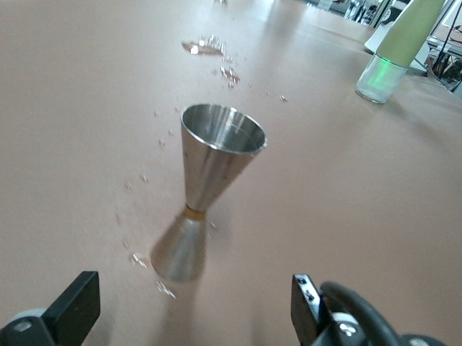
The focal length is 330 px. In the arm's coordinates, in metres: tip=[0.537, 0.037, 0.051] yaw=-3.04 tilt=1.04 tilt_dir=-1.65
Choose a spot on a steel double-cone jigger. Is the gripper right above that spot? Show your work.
Steel double-cone jigger: pixel (211, 180)
Spot straight below the gripper: (174, 339)
Error right in the picture: about -0.003 m
Error up in the picture: about 0.040 m
Picture right, in the arm's axes = (cos(yaw), sin(yaw)) = (cos(-3.04), sin(-3.04)) = (-0.995, -0.101)
Picture up, in the arm's axes = (-sin(yaw), cos(yaw)) = (0.101, -0.995)
Move = error right * picture right + error up * picture up = -0.003 * (-0.995, -0.101) + 0.040 * (0.101, -0.995) = (0.007, -0.039) m
New position = tip + move = (0.537, 0.037) + (0.007, -0.039) = (0.544, -0.002) m
Length of the move = sqrt(0.007^2 + (-0.039)^2) = 0.040 m
Lined up (within 0.02 m)? 0.040 >= 0.02, so no
